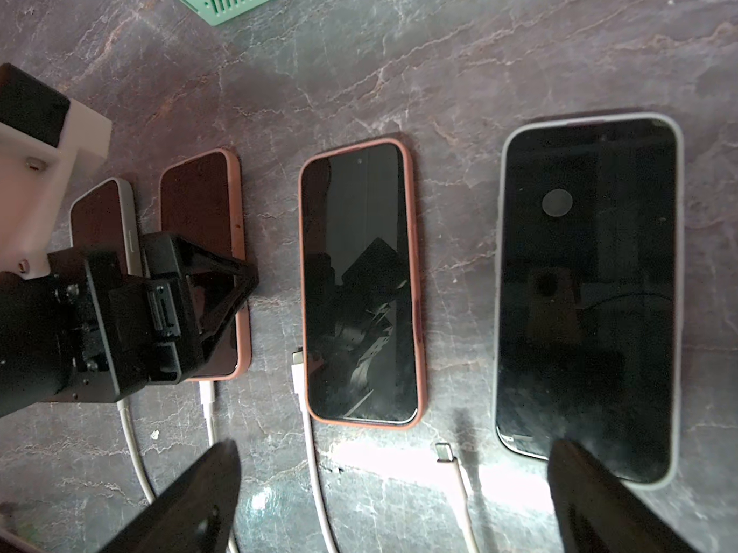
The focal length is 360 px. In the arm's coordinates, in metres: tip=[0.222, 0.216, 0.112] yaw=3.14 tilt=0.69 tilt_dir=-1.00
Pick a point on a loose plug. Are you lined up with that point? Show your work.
Loose plug: pixel (444, 453)
Spot straight below the gripper: (472, 382)
Error right in the image ≈ -0.009 m
Error up in the image ≈ -0.028 m
Image right, in the arm's axes = (cos(yaw), sin(yaw)) = (cos(3.14), sin(3.14)) = (-1.000, 0.002)
Image up, in the arm's axes = (-sin(yaw), cos(yaw)) = (-0.002, -1.000)
Move = error right × image right + error up × image up = -0.009 × (-1.000, 0.002) + (-0.028) × (-0.002, -1.000) = (0.009, 0.028) m
Goal = tip + move = (0.222, 0.216) + (0.009, 0.028) = (0.231, 0.244) m
Length of the move = √(0.009² + 0.028²) = 0.029 m
Lined up (within 0.02 m)? 0.029 ≥ 0.02, so no
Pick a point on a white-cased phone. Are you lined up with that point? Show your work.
White-cased phone: pixel (589, 288)
Spot straight below the gripper: (472, 382)
Error right in the image ≈ 0.055 m
Error up in the image ≈ 0.045 m
Image right, in the arm's axes = (cos(yaw), sin(yaw)) = (cos(3.14), sin(3.14)) = (-1.000, 0.002)
Image up, in the arm's axes = (-sin(yaw), cos(yaw)) = (-0.002, -1.000)
Move = error right × image right + error up × image up = 0.055 × (-1.000, 0.002) + 0.045 × (-0.002, -1.000) = (-0.055, -0.045) m
Goal = tip + move = (0.222, 0.216) + (-0.055, -0.045) = (0.167, 0.171) m
Length of the move = √((-0.055)² + (-0.045)²) = 0.071 m
Lined up (within 0.02 m)? 0.071 ≥ 0.02, so no
